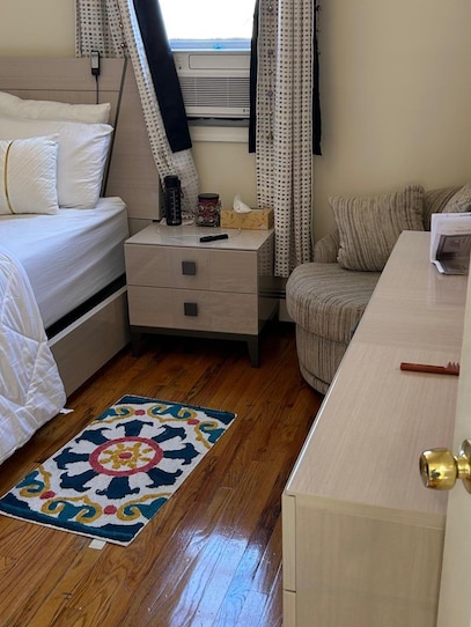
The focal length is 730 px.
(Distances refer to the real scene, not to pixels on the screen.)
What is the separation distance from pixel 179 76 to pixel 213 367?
53.9 inches

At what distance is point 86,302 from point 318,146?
1234mm

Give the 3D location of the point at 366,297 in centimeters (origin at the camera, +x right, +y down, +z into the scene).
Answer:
(49, -6, 272)

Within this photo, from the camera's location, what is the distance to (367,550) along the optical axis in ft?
3.64

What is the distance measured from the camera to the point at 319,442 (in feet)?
4.12

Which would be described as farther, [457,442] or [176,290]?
[176,290]

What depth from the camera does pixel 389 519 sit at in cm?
109

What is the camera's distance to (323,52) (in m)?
3.18

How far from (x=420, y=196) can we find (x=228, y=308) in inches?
37.2

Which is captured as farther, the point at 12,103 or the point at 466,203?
the point at 12,103

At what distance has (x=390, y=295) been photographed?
1.97m

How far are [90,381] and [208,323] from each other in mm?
560

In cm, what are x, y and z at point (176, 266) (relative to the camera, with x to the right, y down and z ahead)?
(-25, -20, 314)

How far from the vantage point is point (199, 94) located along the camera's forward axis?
3.40 metres

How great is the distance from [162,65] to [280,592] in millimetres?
2360

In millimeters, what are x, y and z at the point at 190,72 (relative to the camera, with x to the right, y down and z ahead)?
(-210, -1128, 3382)

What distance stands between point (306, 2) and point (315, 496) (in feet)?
8.08

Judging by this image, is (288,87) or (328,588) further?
(288,87)

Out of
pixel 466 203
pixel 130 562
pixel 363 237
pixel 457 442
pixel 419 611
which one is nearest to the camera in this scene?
pixel 457 442

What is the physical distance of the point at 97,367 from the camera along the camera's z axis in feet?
10.3

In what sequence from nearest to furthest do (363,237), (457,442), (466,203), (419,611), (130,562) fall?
1. (457,442)
2. (419,611)
3. (130,562)
4. (466,203)
5. (363,237)

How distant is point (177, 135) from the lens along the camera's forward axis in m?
3.38

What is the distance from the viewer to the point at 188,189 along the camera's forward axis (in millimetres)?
3488
